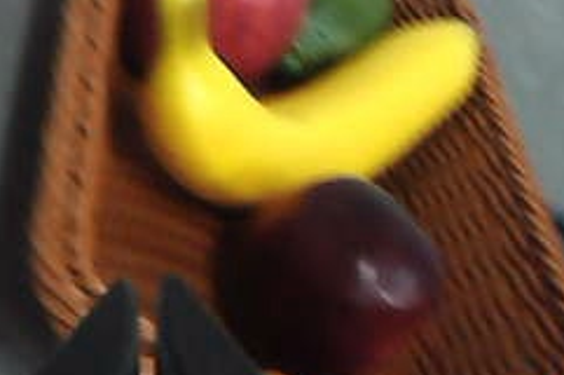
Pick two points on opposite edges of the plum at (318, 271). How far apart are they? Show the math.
Real span ~ 6.0 cm
Endpoints: (258, 211), (398, 352)
Span in the image = sqrt((398 - 258)**2 + (352 - 211)**2) = 199 px
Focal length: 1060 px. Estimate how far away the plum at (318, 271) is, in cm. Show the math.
Distance = focal length * real span / span in the image = 1060 * 6.0 / 199 = 32.0 cm
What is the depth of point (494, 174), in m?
0.42
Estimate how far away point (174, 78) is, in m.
0.34
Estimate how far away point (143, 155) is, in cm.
39.1
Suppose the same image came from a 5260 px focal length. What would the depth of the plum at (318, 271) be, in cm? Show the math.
Distance = focal length * real span / span in the image = 5260 * 6.0 / 199 = 158.6 cm
